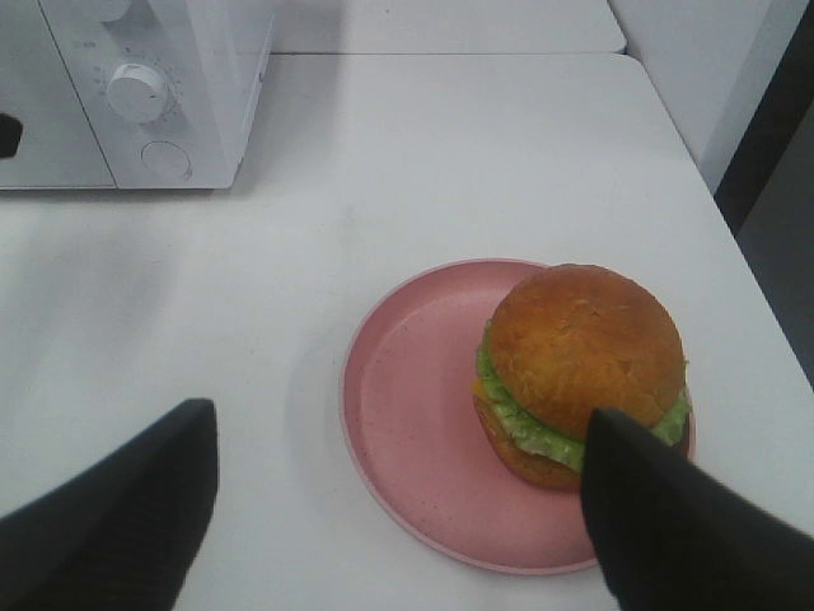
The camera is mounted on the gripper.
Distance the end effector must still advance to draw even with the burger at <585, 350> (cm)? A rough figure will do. 18 cm more.
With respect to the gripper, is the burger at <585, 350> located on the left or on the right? From what I can see, right.
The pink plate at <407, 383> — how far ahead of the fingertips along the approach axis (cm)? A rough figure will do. The pink plate at <407, 383>: 26 cm.
